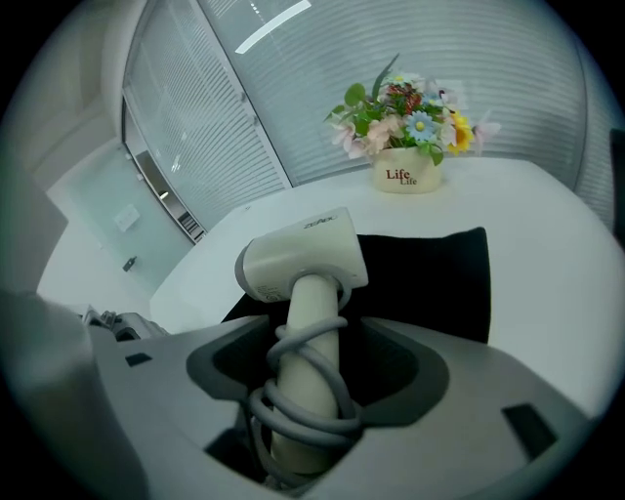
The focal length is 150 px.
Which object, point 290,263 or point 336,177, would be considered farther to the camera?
point 336,177

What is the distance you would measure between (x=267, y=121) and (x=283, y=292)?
54.5 centimetres

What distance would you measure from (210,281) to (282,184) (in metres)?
0.428

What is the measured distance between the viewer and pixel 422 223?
164 millimetres

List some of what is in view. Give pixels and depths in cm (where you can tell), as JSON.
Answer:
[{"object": "hair dryer", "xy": [298, 259], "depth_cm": 9.8}, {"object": "grey cord", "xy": [304, 429]}, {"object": "small pot", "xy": [405, 175], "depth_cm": 19.9}]

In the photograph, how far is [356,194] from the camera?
0.951 ft

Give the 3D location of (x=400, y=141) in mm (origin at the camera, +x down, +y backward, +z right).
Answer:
(-156, -171, 128)

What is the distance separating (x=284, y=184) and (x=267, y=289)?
0.514m

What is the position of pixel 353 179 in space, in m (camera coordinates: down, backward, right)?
(-0.182, -0.367, 0.106)

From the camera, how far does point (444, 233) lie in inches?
5.42

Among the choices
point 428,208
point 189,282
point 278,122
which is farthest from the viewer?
point 278,122

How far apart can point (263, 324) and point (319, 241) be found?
0.209 ft

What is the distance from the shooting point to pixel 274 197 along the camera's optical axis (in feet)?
1.733

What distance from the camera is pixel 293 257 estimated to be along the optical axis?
99 mm

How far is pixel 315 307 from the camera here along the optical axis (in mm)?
86

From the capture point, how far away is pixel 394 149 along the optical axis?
0.602 feet

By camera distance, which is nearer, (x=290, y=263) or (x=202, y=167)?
(x=290, y=263)

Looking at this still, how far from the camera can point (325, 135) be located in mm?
375
